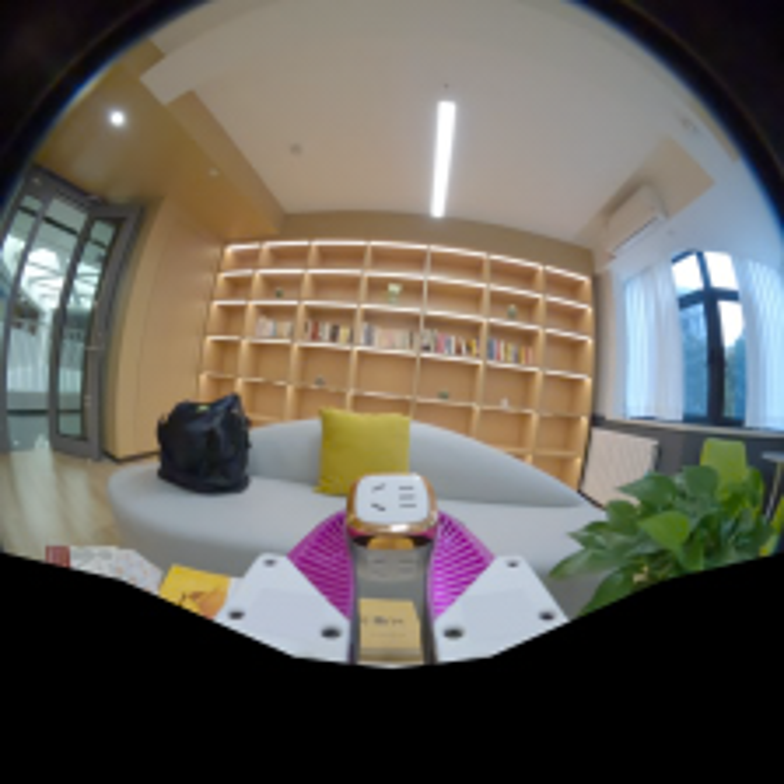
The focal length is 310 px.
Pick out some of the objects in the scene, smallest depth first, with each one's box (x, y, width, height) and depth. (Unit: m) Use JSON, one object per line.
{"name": "yellow book", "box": [158, 564, 73, 56], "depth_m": 0.344}
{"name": "book", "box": [357, 598, 67, 67], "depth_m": 0.360}
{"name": "black bag", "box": [158, 396, 94, 98], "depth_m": 0.875}
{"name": "gray sofa", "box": [108, 420, 498, 196], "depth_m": 1.158}
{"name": "yellow pillow", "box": [315, 410, 95, 87], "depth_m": 1.238}
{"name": "wooden bookshelf", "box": [200, 238, 395, 248], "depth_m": 2.739}

